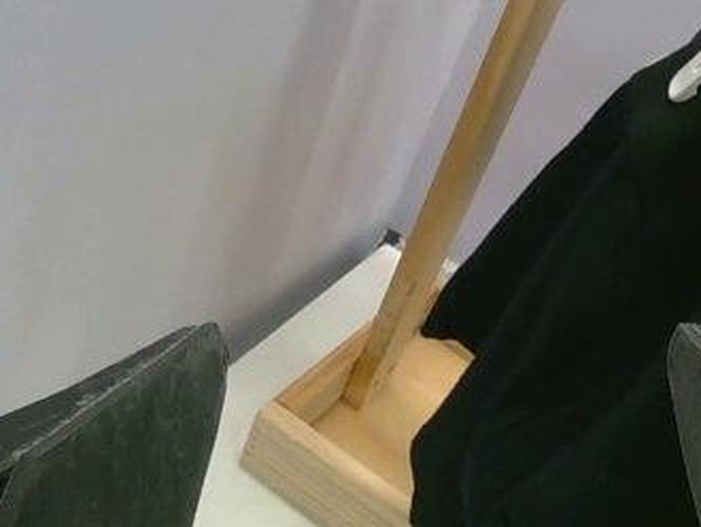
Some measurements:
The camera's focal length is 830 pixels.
What distance separates the spot at pixel (447,66) from the camera (millimeters)?
744 mm
What distance separates the spot at pixel (540,39) from the camera (millimeters)?
446 mm
What distance separates the spot at pixel (402,209) from the camera (millimeters)?
842 mm
What distance separates the spot at pixel (472,385) from the camera (millimeters)?
360 mm
What distance separates the spot at pixel (336,290) from the camera (millimeters)?
740 mm
What distance separates the spot at pixel (147,28) from the camera (millimeters)?
365 mm
